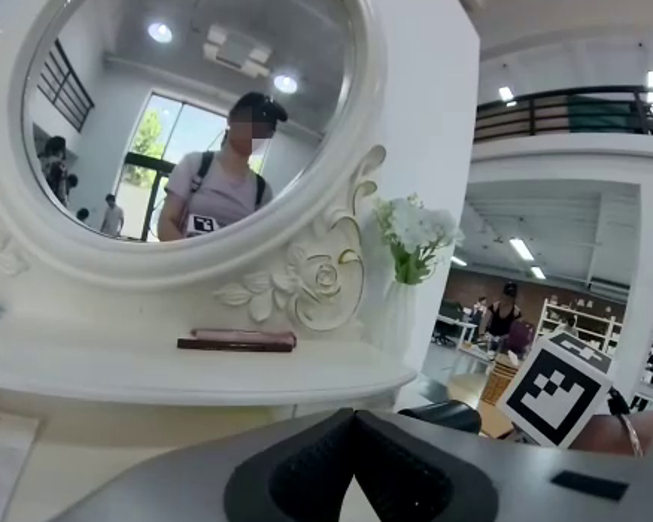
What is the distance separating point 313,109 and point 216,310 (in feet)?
1.016

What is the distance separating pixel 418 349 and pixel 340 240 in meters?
0.404

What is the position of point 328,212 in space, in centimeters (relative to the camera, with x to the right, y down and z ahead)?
(0.3, -6.8, 31.7)

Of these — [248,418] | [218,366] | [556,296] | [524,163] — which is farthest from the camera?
[556,296]

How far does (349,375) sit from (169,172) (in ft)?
1.054

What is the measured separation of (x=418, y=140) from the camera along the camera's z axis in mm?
447

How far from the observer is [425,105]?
45.2 centimetres

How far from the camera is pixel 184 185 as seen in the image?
9.74 inches

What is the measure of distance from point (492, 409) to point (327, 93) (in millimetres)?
782

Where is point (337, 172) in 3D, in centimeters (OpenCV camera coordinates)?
(1.4, -12.4, 31.0)

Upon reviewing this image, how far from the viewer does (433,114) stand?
470mm

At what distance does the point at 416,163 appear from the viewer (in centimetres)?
45.1

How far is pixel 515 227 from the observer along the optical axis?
3107mm

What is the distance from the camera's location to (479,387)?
21.42 inches

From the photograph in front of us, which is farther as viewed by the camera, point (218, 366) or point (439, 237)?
point (439, 237)

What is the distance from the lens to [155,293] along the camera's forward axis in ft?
0.705

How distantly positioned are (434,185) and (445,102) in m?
0.248

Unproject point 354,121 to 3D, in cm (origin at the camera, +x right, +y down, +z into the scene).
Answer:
(3.7, -20.9, 31.6)

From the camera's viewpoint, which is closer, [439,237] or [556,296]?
[439,237]

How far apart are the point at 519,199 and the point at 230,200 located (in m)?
3.417

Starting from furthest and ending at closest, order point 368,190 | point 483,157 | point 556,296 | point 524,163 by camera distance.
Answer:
point 556,296
point 483,157
point 524,163
point 368,190

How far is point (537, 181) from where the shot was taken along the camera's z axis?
5.780ft

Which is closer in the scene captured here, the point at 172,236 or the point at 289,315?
the point at 172,236
